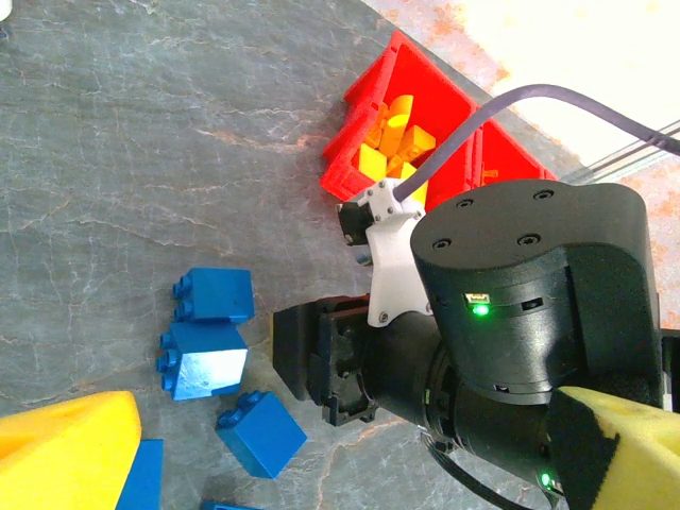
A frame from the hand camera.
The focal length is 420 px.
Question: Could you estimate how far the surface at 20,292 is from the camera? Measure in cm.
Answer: 22.5 centimetres

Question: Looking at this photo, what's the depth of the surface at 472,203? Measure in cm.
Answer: 15.5 centimetres

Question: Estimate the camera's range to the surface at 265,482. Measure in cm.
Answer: 26.3 centimetres

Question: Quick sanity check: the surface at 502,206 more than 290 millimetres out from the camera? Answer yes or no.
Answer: no

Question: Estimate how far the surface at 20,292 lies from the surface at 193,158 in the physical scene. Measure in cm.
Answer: 14.6 centimetres

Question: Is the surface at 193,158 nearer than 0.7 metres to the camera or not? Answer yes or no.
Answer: yes

